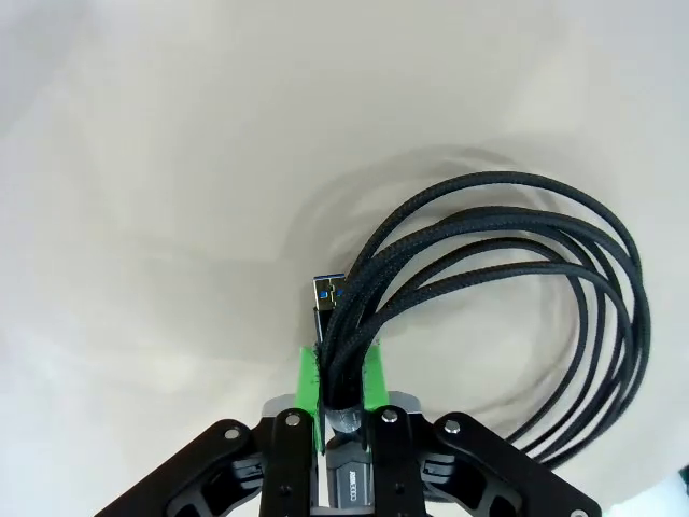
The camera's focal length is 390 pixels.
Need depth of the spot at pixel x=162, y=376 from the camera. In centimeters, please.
16.4 cm
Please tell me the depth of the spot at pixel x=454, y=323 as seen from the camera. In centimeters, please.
16.0 cm
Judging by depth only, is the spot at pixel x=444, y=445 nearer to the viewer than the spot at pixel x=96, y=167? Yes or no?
yes
